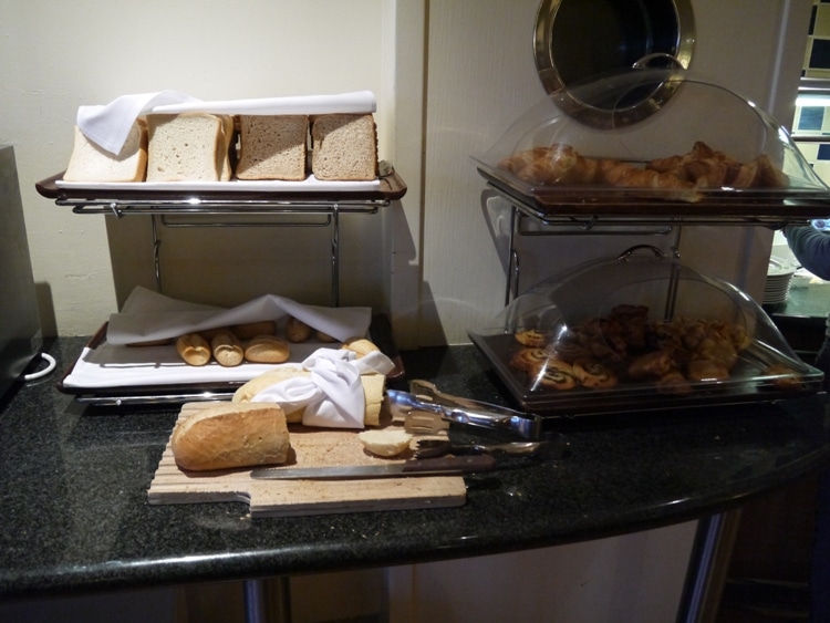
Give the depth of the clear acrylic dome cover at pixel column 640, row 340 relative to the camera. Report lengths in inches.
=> I'd estimate 59.3 in.
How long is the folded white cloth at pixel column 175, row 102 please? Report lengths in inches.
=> I'd put the folded white cloth at pixel column 175, row 102 at 16.8 in.
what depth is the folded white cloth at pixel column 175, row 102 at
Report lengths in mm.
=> The camera is 1450 mm from the folded white cloth at pixel column 175, row 102.
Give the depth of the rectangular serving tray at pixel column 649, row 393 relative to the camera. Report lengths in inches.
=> Around 56.8 in.
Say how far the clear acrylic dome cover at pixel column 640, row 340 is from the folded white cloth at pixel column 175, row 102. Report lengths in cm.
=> About 77.7 cm, straight-line.
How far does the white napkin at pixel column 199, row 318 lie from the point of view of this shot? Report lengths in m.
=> Approximately 1.555 m.
